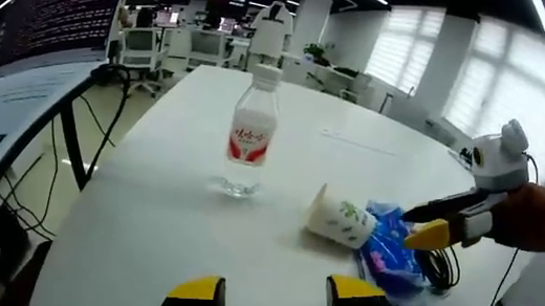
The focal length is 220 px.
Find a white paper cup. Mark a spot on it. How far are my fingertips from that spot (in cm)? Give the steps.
Where the fingertips would meet: at (271, 267), depth: about 12.4 cm
White paper cup: at (336, 219), depth: about 25.8 cm
Forward = object depth - fingertip depth = 25.8 - 12.4 = 13.4 cm
Right of the fingertips: about 7.6 cm
Down from the fingertips: about -0.5 cm
Straight-line distance = sqrt(forward^2 + right^2 + down^2) = sqrt(13.4^2 + 7.6^2 + (-0.5)^2) = 15.4 cm
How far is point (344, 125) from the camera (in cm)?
74.6
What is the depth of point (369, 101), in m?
3.183
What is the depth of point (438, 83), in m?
2.419
